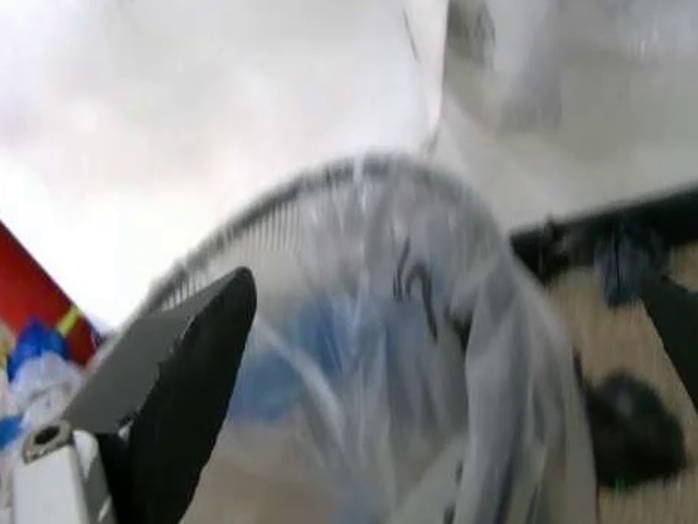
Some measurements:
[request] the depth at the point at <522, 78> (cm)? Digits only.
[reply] 31.8
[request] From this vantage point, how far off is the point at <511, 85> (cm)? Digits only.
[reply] 32.3
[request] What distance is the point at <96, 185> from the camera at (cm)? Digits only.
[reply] 68.5
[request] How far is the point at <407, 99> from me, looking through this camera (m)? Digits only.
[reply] 0.461
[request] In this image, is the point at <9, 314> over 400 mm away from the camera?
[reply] Yes
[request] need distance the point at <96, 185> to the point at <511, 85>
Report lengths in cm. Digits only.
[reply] 57.9
